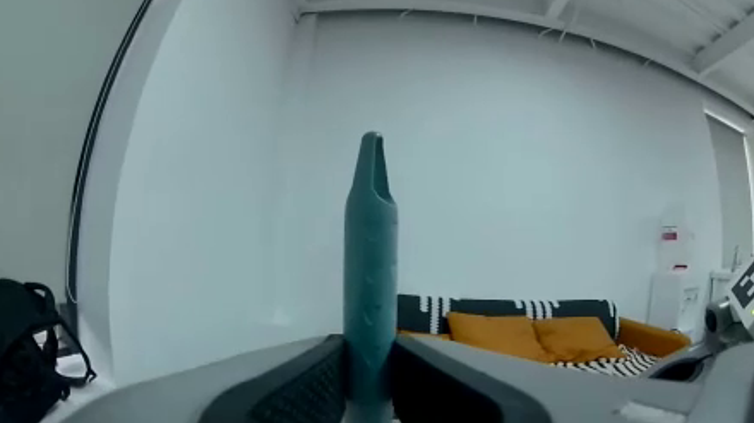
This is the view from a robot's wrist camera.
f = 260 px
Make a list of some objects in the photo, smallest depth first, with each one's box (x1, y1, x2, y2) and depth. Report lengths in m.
- orange cushion: [533, 317, 624, 363]; 1.093 m
- orange cushion: [447, 312, 543, 361]; 1.186 m

